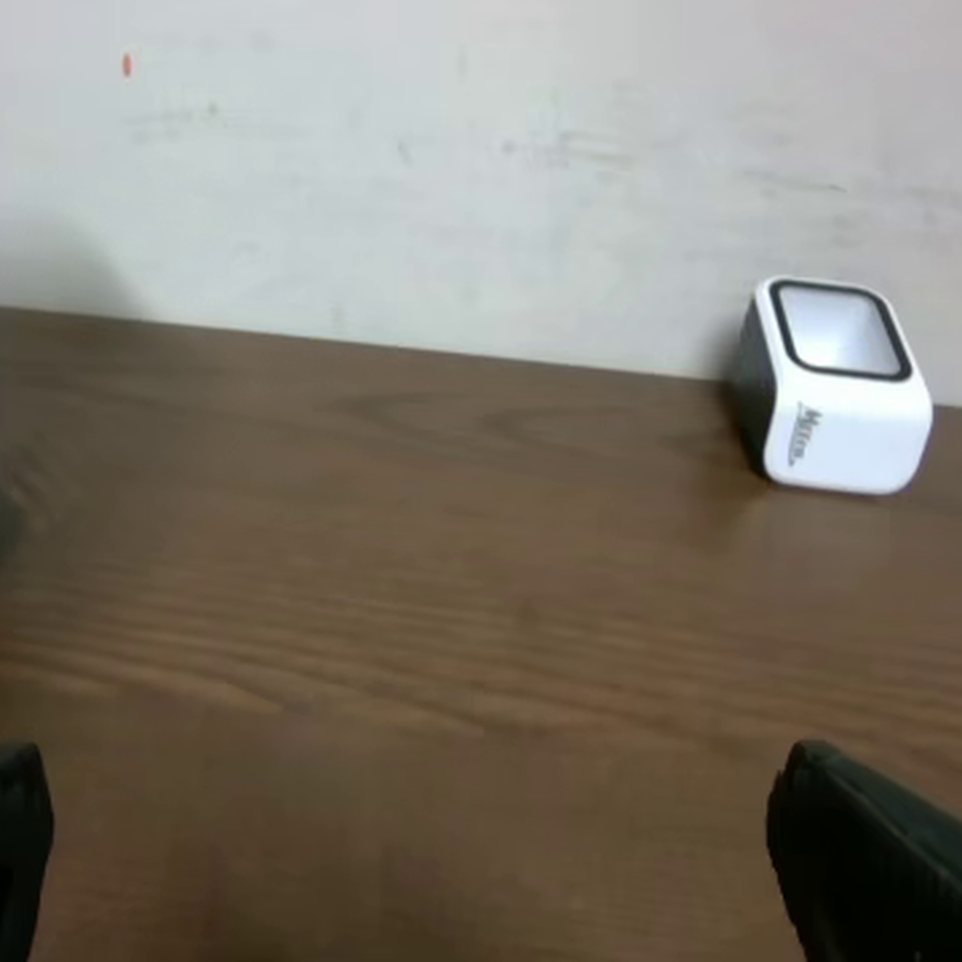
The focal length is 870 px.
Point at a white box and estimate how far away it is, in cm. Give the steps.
Location: (829, 388)
Edge pixels: (734, 374), (927, 398)
Apparent size = sqrt((927 - 734)**2 + (398 - 374)**2) = 194 px
True size ~ 11.2 cm
Depth = focal length * true size / apparent size = 870 * 11.2 / 194 = 50.2 cm
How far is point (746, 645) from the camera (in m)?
0.374
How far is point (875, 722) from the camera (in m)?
0.340
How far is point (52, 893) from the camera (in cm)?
25.1
